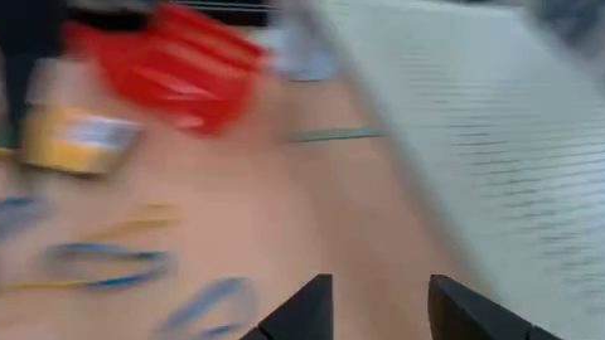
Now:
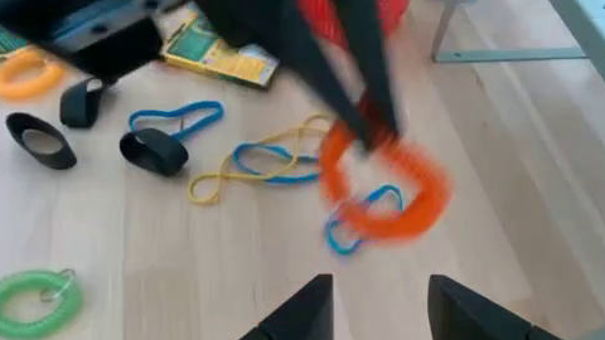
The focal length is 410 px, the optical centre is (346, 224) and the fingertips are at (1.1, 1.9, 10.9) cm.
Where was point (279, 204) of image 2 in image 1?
[105, 311]
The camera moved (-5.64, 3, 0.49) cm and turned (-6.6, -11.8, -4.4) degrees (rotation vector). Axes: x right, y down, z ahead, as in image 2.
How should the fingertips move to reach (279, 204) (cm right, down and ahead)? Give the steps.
Match in image 1: (105, 311)
Lens distortion: small
Without the rotation = (105, 311) rotated by (6.6, 11.8, 4.4) degrees = (207, 243)
Parallax in x = 207 - 279 = -72 px
Pixels from centre = 207 - 346 = -139 px
Depth = (focal length * move right - pixels from centre * move ahead) / parallax = (410 * (-5.64) - (-139) * 0.49) / (-72) = (-2312.4 - (-68.11)) / (-72) = -2244.29 / (-72) = 31.2 cm
Right of the camera = (x - centre x) * depth / focal length = (279 - 346) * 31.2 / 410 = -5.1 cm
Down from the camera = (y - centre y) * depth / focal length = (204 - 224) * 31.2 / 410 = -1.5 cm
From the fingertips = (right, down, depth) - fingertips = (-5.1, -1.5, 31.2) - (1.1, 1.9, 10.9) = (-6.2, -3.4, 20.3) cm
Would closing now pinch that exact spot? no
